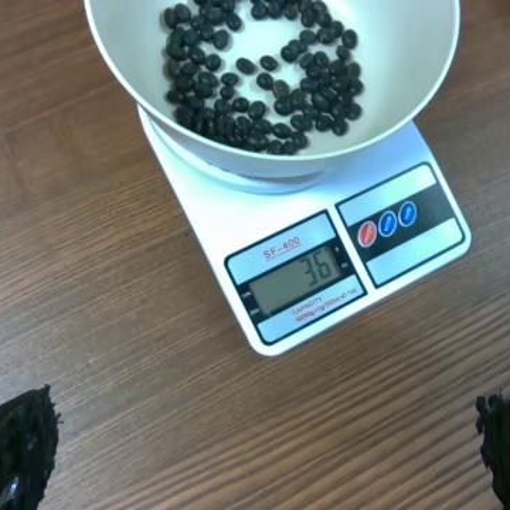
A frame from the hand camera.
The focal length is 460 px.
- camera range to the white scale @ [318, 242]: 26.6 centimetres
- the display @ [309, 274] offset left or right of the fingertips: 1.7 centimetres to the right
- forward distance from the gripper tips along the gripper's pointing direction to the display @ [309, 274]: 16.2 centimetres
- required lateral move for the white scale @ [318, 242]: Right
